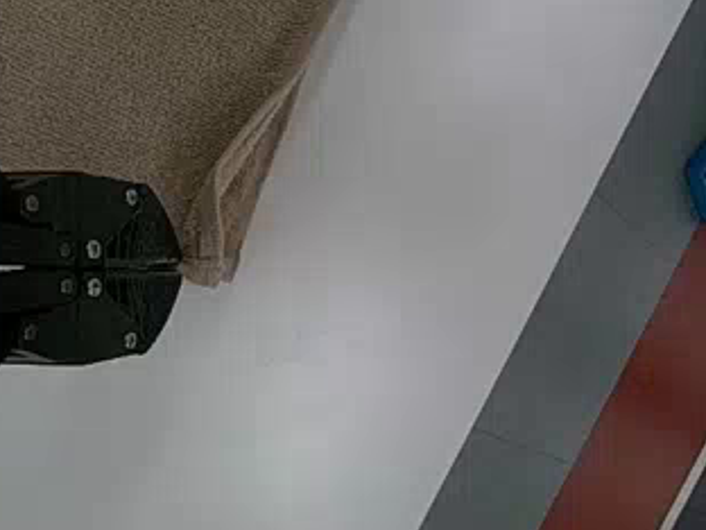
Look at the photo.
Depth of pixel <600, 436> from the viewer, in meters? Around 1.858 m.
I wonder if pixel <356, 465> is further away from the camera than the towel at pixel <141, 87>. Yes.
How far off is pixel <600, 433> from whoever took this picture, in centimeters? Around 185.5 cm.
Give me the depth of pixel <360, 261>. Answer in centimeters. Around 28.0 cm.
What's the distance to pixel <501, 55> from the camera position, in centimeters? Around 29.0 cm.
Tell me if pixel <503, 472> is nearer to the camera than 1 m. No.
